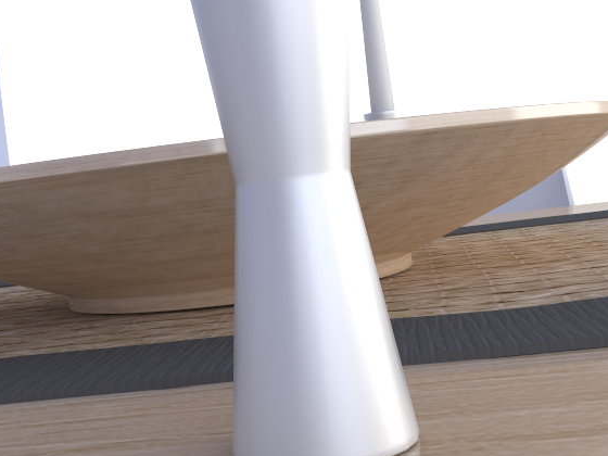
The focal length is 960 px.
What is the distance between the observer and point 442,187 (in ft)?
1.45

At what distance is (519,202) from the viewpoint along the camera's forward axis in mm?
1321

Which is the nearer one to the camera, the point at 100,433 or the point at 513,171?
the point at 100,433

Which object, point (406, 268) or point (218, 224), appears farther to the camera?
point (406, 268)

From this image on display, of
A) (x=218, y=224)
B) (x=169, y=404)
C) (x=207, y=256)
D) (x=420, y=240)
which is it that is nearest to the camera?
(x=169, y=404)

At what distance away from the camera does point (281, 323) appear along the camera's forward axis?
22 cm

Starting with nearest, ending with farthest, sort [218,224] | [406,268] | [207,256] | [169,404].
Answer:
[169,404], [218,224], [207,256], [406,268]

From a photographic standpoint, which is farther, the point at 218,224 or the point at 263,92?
the point at 218,224

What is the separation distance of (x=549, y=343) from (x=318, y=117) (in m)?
0.13

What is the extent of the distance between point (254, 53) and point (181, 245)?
0.76 feet

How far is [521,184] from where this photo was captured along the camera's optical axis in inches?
19.8

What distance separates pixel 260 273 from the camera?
22 centimetres

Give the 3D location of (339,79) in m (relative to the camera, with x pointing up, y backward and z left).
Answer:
(0.03, -0.22, -0.01)

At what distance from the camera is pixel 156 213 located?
0.40m

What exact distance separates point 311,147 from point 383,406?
61mm

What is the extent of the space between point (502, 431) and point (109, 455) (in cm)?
10

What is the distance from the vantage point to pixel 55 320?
0.55m

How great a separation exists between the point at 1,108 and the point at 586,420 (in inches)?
129

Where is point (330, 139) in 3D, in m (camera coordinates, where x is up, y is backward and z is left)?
(0.02, -0.22, -0.01)

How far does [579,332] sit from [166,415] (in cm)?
14

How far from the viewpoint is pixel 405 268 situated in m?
0.58

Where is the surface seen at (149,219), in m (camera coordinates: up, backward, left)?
(0.00, -0.41, 0.07)

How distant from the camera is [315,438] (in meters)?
0.21
